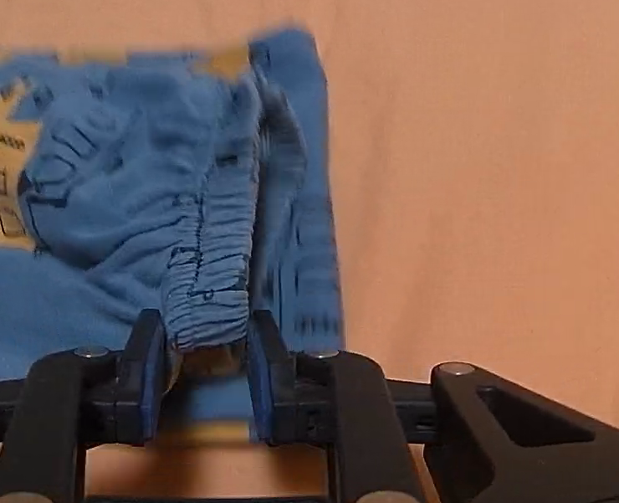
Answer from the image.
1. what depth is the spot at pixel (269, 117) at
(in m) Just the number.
0.194
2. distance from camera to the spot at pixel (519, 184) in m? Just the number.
0.204
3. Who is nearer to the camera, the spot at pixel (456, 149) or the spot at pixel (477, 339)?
spot at pixel (477, 339)
